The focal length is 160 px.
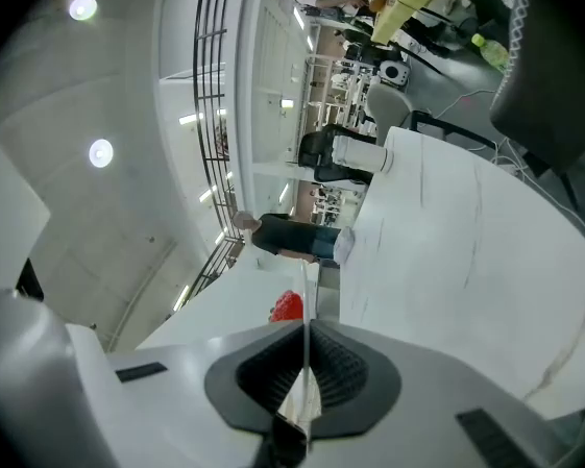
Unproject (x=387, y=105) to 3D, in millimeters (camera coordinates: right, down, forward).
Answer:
(524, -752, 677)

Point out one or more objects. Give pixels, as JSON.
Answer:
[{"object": "strawberry", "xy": [288, 309]}]

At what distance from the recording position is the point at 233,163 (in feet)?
10.036

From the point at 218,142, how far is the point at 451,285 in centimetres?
412.2

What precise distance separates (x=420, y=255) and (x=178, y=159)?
6.114 m

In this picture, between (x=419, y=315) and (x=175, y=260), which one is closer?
(x=419, y=315)

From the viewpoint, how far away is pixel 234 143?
9.106 ft

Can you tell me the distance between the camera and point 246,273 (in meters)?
2.413

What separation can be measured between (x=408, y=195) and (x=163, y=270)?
6585mm

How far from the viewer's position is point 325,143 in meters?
1.066

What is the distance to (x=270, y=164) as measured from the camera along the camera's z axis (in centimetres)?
303.5

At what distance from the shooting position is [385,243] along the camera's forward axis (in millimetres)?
381

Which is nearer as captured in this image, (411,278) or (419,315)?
(419,315)

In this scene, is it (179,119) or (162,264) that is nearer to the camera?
(179,119)

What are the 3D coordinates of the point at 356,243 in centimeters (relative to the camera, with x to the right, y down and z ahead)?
(27.8, 4.0, 65.4)

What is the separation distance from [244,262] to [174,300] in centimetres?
370.2

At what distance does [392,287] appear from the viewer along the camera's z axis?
0.296 metres

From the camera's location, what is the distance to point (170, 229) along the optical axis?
4.750 meters
